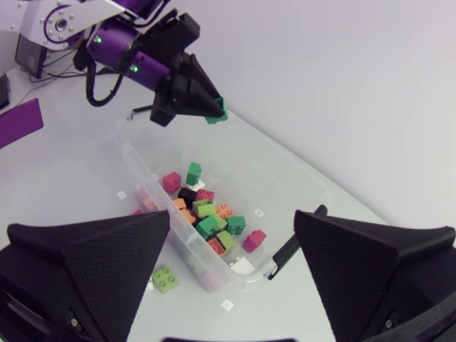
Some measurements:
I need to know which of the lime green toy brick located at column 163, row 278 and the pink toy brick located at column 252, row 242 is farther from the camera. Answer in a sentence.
That would be the pink toy brick.
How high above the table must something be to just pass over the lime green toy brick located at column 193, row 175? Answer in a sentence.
Its top is 5.5 cm up.
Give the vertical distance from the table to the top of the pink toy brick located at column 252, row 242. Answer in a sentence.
Its top is 3.7 cm up.
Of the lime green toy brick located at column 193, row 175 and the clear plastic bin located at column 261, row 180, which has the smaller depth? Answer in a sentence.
I'd say the clear plastic bin.
